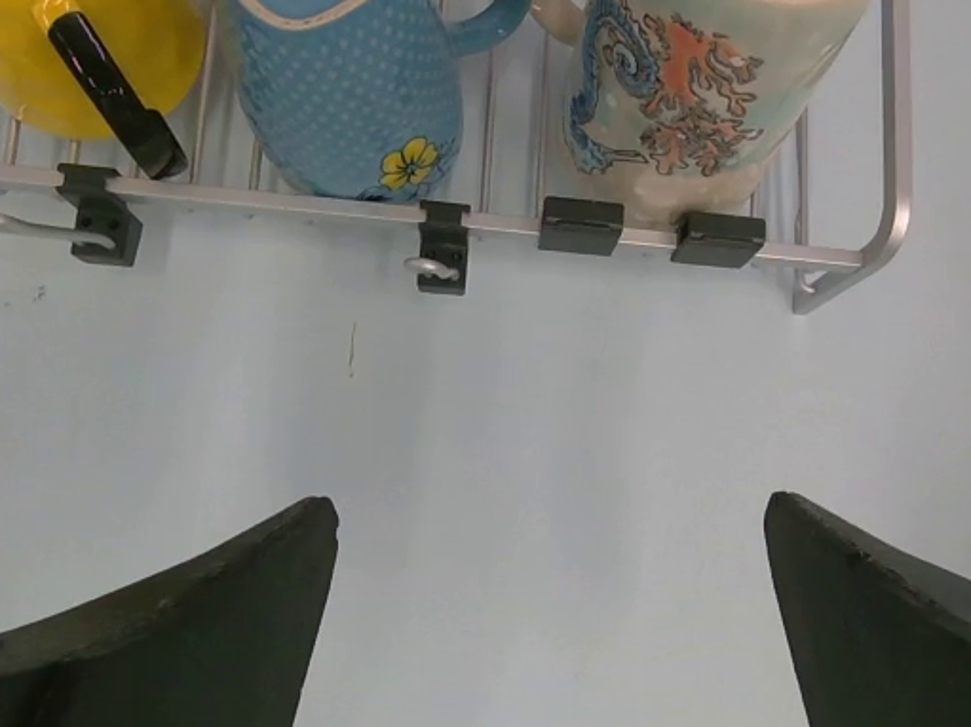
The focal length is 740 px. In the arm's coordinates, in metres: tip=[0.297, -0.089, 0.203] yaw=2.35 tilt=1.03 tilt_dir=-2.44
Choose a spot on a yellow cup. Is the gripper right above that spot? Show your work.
Yellow cup: pixel (88, 48)
Going straight down, the gripper lands at: (503, 523)
Gap right in the picture ≈ -0.137 m
Gap up in the picture ≈ 0.150 m
Picture right, in the arm's axes = (cos(yaw), sin(yaw)) = (cos(2.35), sin(2.35)) = (-0.703, 0.711)
Picture up, in the arm's axes = (-sin(yaw), cos(yaw)) = (-0.711, -0.703)
Move = gap right × picture right + gap up × picture up = -0.137 × (-0.703, 0.711) + 0.150 × (-0.711, -0.703) = (-0.010, -0.203) m
Goal = tip + move = (0.297, -0.089) + (-0.010, -0.203) = (0.287, -0.292) m
Length of the move = √((-0.010)² + (-0.203)²) = 0.203 m
Lined up (within 0.02 m)? 0.203 ≥ 0.02, so no
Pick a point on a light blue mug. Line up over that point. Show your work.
Light blue mug: pixel (342, 52)
Going straight down, the gripper lands at: (503, 523)
Gap right in the picture ≈ -0.054 m
Gap up in the picture ≈ 0.138 m
Picture right, in the arm's axes = (cos(yaw), sin(yaw)) = (cos(2.35), sin(2.35)) = (-0.703, 0.711)
Picture up, in the arm's axes = (-sin(yaw), cos(yaw)) = (-0.711, -0.703)
Move = gap right × picture right + gap up × picture up = -0.054 × (-0.703, 0.711) + 0.138 × (-0.711, -0.703) = (-0.060, -0.135) m
Goal = tip + move = (0.297, -0.089) + (-0.060, -0.135) = (0.237, -0.224) m
Length of the move = √((-0.060)² + (-0.135)²) = 0.148 m
Already lined up (within 0.02 m)? 0.148 ≥ 0.02, so no
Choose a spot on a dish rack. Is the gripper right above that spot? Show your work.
Dish rack: pixel (92, 185)
Going straight down, the gripper lands at: (503, 523)
Gap right in the picture ≈ -0.154 m
Gap up in the picture ≈ 0.124 m
Picture right, in the arm's axes = (cos(yaw), sin(yaw)) = (cos(2.35), sin(2.35)) = (-0.703, 0.711)
Picture up, in the arm's axes = (-sin(yaw), cos(yaw)) = (-0.711, -0.703)
Move = gap right × picture right + gap up × picture up = -0.154 × (-0.703, 0.711) + 0.124 × (-0.711, -0.703) = (0.020, -0.197) m
Goal = tip + move = (0.297, -0.089) + (0.020, -0.197) = (0.317, -0.286) m
Length of the move = √(0.020² + (-0.197)²) = 0.198 m
Lined up (within 0.02 m)? 0.198 ≥ 0.02, so no
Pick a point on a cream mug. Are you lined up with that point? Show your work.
Cream mug: pixel (700, 57)
Going straight down, the gripper lands at: (503, 523)
Gap right in the picture ≈ 0.048 m
Gap up in the picture ≈ 0.128 m
Picture right, in the arm's axes = (cos(yaw), sin(yaw)) = (cos(2.35), sin(2.35)) = (-0.703, 0.711)
Picture up, in the arm's axes = (-sin(yaw), cos(yaw)) = (-0.711, -0.703)
Move = gap right × picture right + gap up × picture up = 0.048 × (-0.703, 0.711) + 0.128 × (-0.711, -0.703) = (-0.125, -0.056) m
Goal = tip + move = (0.297, -0.089) + (-0.125, -0.056) = (0.172, -0.145) m
Length of the move = √((-0.125)² + (-0.056)²) = 0.137 m
Lined up (within 0.02 m)? 0.137 ≥ 0.02, so no
